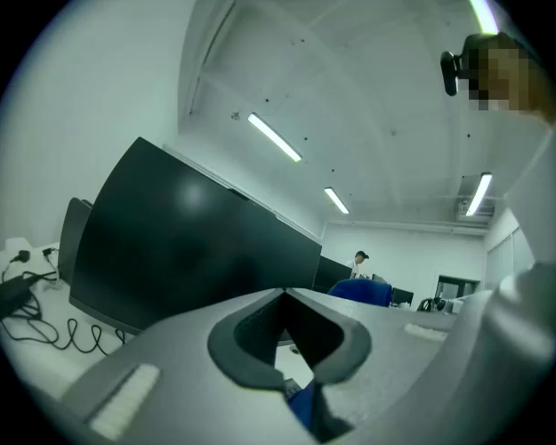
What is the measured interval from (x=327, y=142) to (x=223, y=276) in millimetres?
2940

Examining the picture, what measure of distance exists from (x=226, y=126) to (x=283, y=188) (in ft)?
7.109

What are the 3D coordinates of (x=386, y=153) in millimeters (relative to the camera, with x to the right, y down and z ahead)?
(2012, -1286, 1908)

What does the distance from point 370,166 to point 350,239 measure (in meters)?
2.191

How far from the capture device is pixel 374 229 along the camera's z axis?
131.05 inches

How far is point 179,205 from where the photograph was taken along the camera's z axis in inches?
7.94

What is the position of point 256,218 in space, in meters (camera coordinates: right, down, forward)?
(-0.047, -0.009, 0.291)

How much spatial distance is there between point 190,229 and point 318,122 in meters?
2.734

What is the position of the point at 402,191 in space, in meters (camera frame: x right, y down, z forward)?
(2.895, -0.712, 2.394)

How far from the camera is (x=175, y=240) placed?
0.638ft

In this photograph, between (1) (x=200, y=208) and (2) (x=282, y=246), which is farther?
(2) (x=282, y=246)

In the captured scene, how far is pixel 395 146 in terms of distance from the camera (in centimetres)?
168.3

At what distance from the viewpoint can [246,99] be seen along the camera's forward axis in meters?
1.966

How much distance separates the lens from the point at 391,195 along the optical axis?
2694 mm

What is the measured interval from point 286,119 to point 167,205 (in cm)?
281.7

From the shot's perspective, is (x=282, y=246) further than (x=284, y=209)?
No

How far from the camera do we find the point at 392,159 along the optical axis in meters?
1.930

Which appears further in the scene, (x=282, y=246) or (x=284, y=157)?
(x=284, y=157)

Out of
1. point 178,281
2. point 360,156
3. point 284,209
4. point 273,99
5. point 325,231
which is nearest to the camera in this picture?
point 178,281

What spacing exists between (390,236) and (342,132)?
9.483 ft

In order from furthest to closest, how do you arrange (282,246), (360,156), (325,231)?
1. (325,231)
2. (360,156)
3. (282,246)

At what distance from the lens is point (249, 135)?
2769 millimetres

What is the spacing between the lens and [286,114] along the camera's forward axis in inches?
82.48
